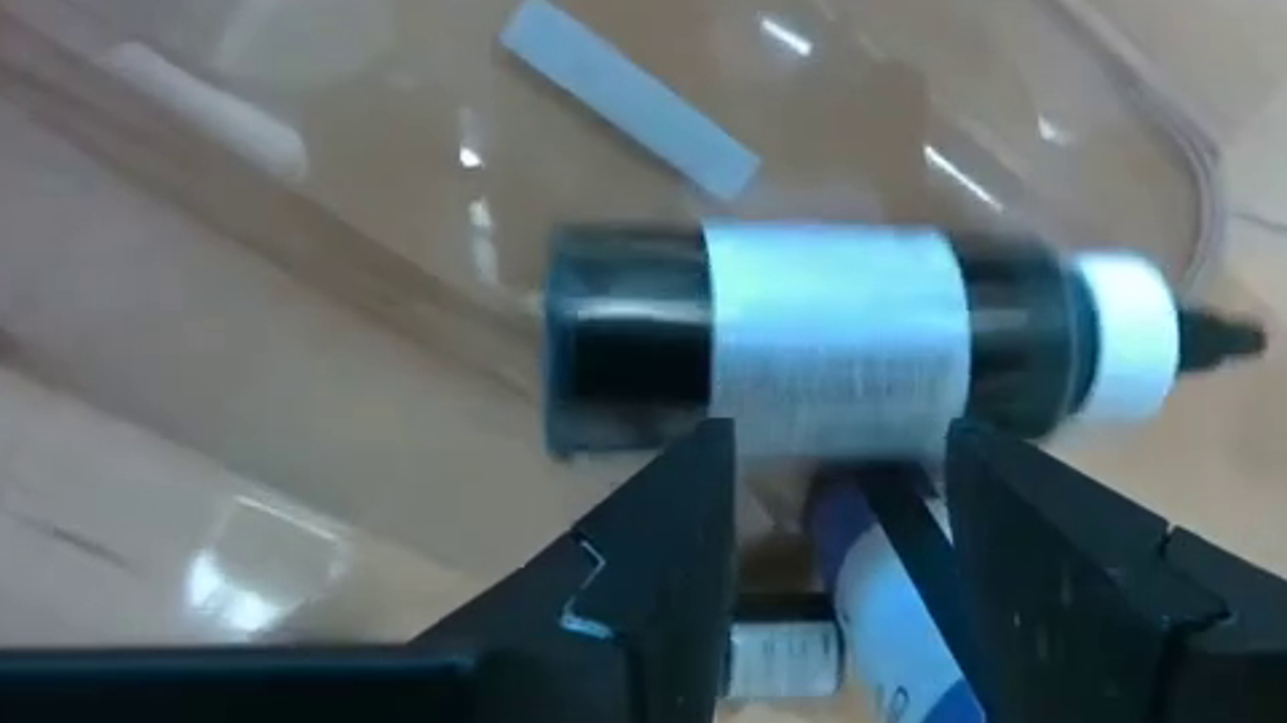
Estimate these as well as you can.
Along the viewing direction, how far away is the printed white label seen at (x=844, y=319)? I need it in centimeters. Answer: About 13.0 centimeters
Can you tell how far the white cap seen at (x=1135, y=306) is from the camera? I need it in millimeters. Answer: About 142 millimeters
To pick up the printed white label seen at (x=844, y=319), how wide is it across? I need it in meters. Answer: About 0.039 meters
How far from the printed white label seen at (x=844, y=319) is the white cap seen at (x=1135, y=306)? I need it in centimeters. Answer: About 5.0 centimeters
